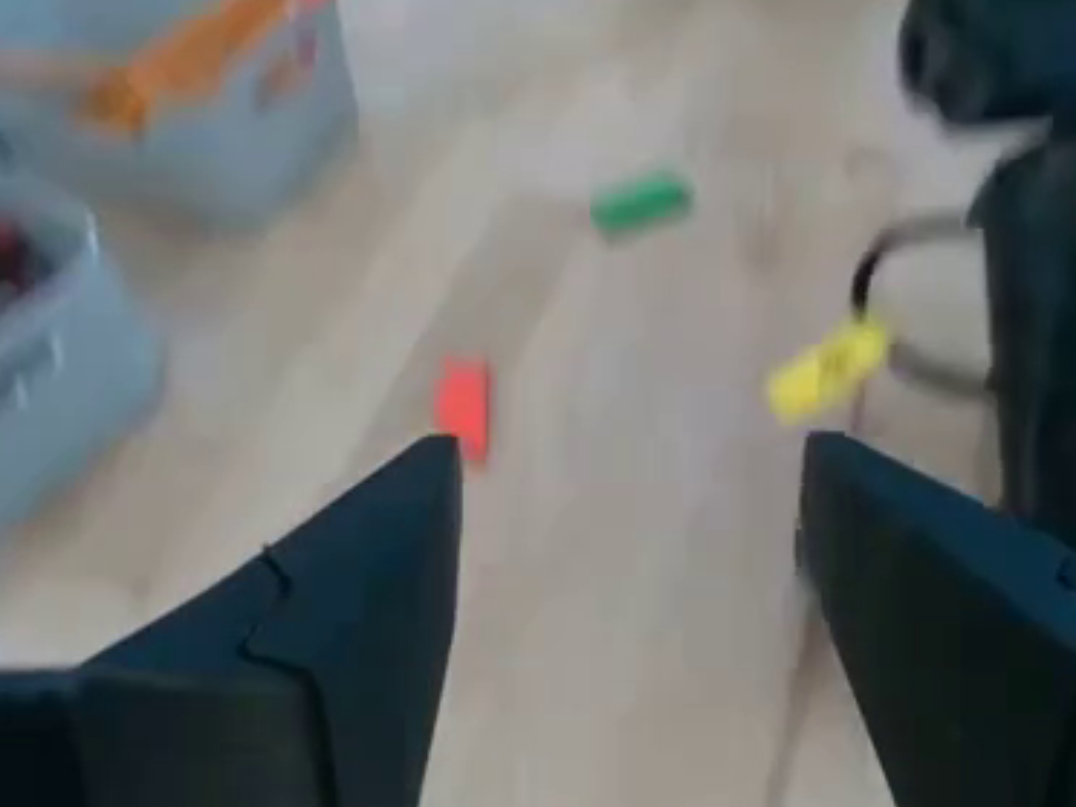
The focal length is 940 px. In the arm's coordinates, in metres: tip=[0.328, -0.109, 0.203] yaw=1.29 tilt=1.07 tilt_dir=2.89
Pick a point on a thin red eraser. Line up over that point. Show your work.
Thin red eraser: pixel (464, 394)
Spot straight below the gripper: below the picture
Error right in the picture ≈ -0.061 m
Error up in the picture ≈ 0.177 m
Picture right, in the arm's axes = (cos(yaw), sin(yaw)) = (cos(1.29), sin(1.29)) = (0.277, 0.961)
Picture up, in the arm's axes = (-sin(yaw), cos(yaw)) = (-0.961, 0.277)
Move = error right × picture right + error up × picture up = -0.061 × (0.277, 0.961) + 0.177 × (-0.961, 0.277) = (-0.187, -0.010) m
Goal = tip + move = (0.328, -0.109) + (-0.187, -0.010) = (0.141, -0.119) m
Length of the move = √((-0.187)² + (-0.010)²) = 0.187 m
Lined up before the move (within 0.02 m)? 0.187 ≥ 0.02, so no
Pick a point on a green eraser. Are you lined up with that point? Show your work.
Green eraser: pixel (649, 198)
Spot straight below the gripper: below the picture
Error right in the picture ≈ 0.024 m
Error up in the picture ≈ 0.293 m
Picture right, in the arm's axes = (cos(yaw), sin(yaw)) = (cos(1.29), sin(1.29)) = (0.277, 0.961)
Picture up, in the arm's axes = (-sin(yaw), cos(yaw)) = (-0.961, 0.277)
Move = error right × picture right + error up × picture up = 0.024 × (0.277, 0.961) + 0.293 × (-0.961, 0.277) = (-0.275, 0.104) m
Goal = tip + move = (0.328, -0.109) + (-0.275, 0.104) = (0.053, -0.005) m
Length of the move = √((-0.275)² + 0.104²) = 0.294 m
Lined up (within 0.02 m)? 0.294 ≥ 0.02, so no
